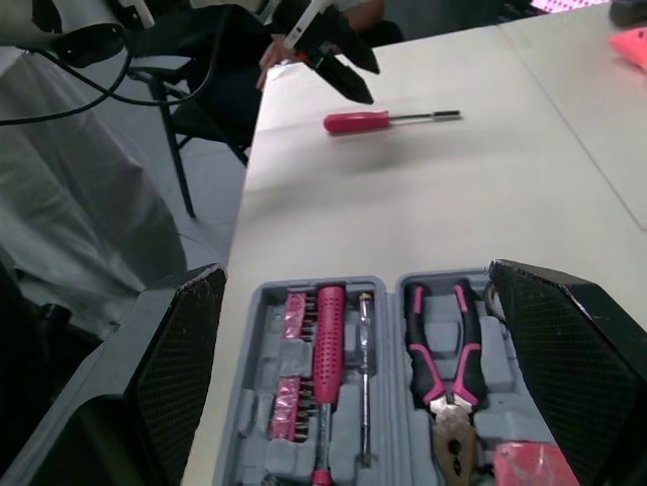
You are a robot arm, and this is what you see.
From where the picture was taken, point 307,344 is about 12.5 inches away.
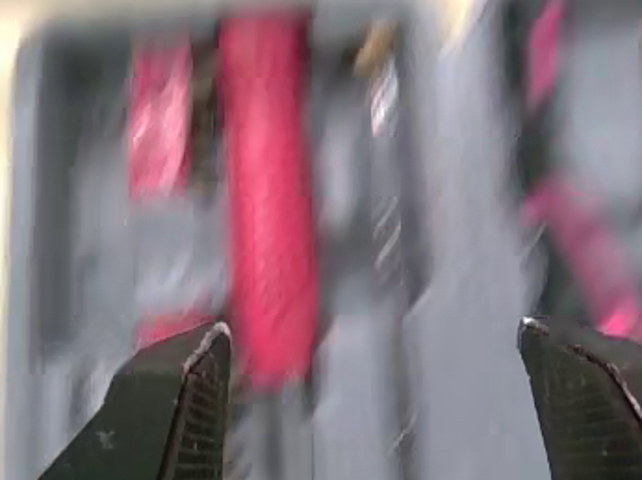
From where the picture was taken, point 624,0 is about 7.6 inches away.
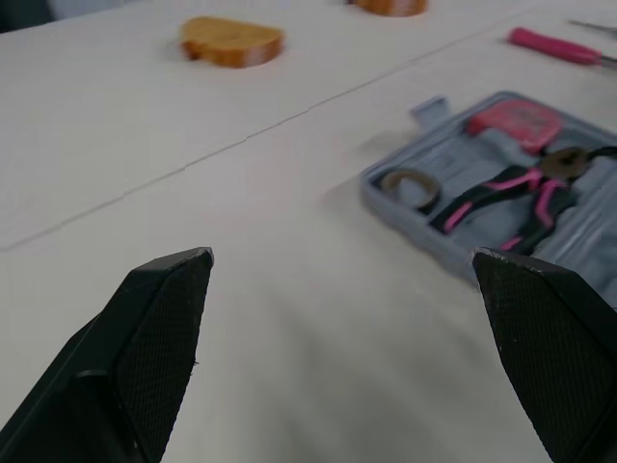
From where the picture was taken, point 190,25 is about 17.3 inches away.
